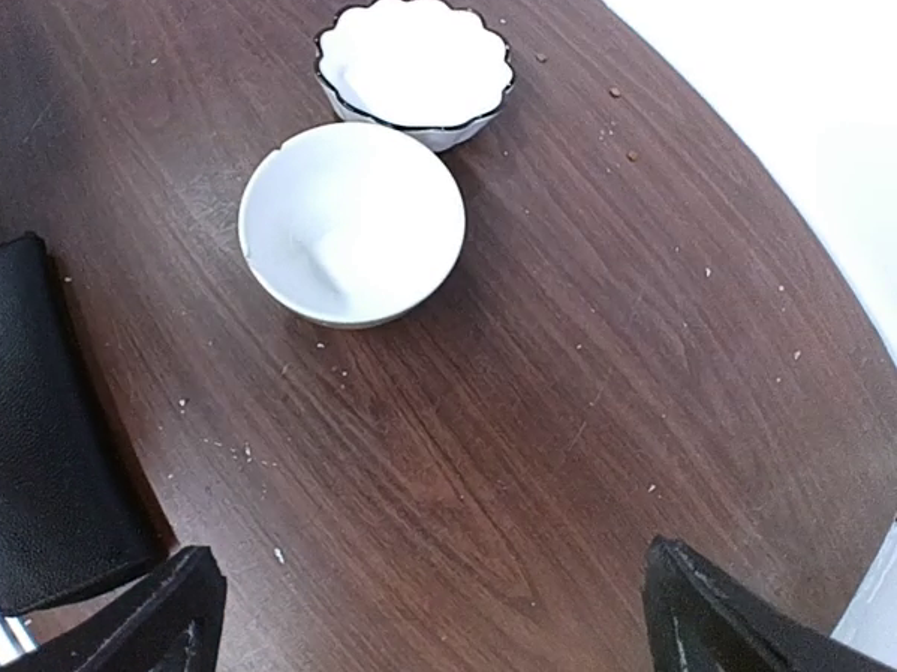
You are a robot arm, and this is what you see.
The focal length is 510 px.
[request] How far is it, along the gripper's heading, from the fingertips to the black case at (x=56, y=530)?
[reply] It's 2.9 in.
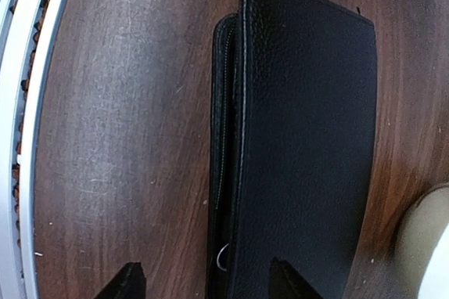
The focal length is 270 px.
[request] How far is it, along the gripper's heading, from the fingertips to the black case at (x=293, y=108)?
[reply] It's 2.1 in.
